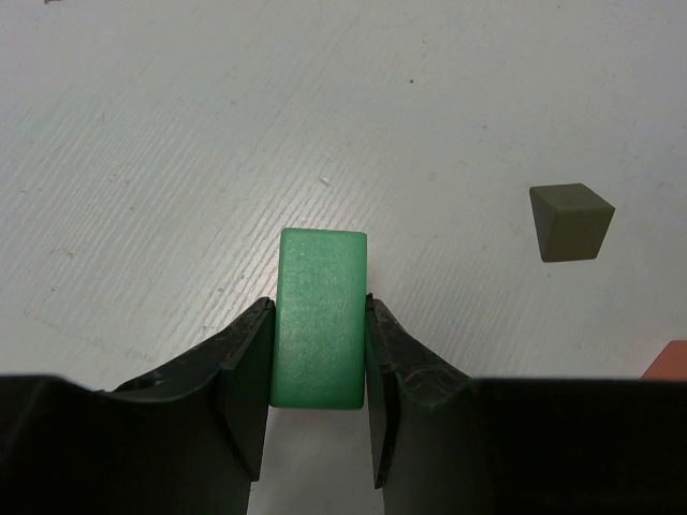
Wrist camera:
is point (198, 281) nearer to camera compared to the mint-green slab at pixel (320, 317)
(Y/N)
N

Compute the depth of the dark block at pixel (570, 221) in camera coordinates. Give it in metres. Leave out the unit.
0.196

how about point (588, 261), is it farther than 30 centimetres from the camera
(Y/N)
N

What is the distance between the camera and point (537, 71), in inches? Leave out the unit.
9.0

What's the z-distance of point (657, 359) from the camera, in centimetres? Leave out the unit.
20.0

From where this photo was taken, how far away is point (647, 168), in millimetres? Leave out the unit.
221

